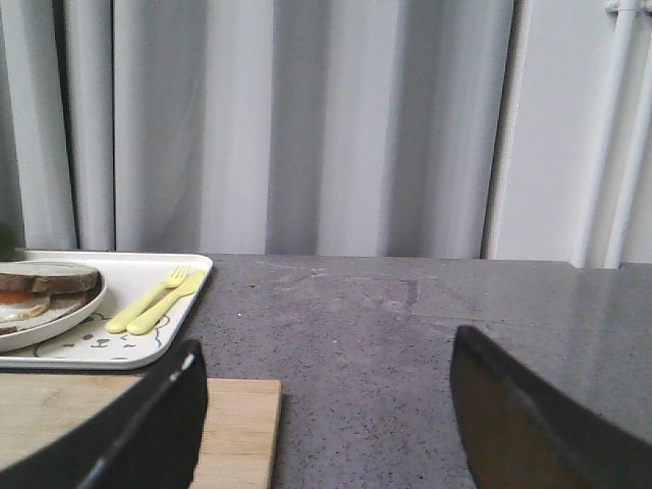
<question>If this photo were flipped top-to-bottom, on which side of centre would the plate located at (16, 340) be: left or right?</question>
<answer>Left</answer>
<question>Suppose the planner flips the frame vertically. Which side, right or left, holds the tray located at (83, 348)?</question>
<answer>Left</answer>
<question>If this photo were flipped horizontally, which side would the cutting board located at (42, 404) be on, right or left?</question>
<answer>Right</answer>
<question>Want the plate located at (16, 340) closer to the image centre? Push it from which side, right or left?</question>
<answer>Left</answer>
